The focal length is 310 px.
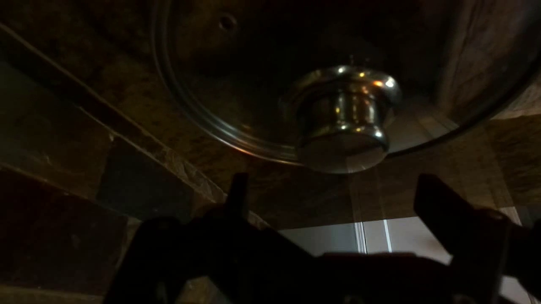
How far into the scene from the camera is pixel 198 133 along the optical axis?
240 mm

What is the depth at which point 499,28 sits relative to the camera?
142 mm

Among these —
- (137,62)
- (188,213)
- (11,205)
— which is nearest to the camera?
(11,205)

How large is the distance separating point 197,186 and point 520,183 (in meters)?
0.32

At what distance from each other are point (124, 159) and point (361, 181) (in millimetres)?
219

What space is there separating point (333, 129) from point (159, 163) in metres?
0.16

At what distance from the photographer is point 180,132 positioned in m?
0.24

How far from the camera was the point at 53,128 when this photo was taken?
0.556 feet

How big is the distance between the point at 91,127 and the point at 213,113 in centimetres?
7.5

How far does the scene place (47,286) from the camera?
0.16 m

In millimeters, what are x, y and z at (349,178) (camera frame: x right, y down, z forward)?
(76, 25, 310)

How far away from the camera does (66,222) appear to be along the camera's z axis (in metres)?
0.17

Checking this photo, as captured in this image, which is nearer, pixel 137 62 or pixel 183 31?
pixel 183 31

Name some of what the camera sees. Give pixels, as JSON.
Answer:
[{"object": "glass lid", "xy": [264, 63]}]

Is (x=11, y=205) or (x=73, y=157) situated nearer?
(x=11, y=205)

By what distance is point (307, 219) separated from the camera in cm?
42.1

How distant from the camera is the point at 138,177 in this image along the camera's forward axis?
0.22 meters

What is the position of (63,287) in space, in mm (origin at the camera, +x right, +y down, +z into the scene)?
(-112, 72, 165)
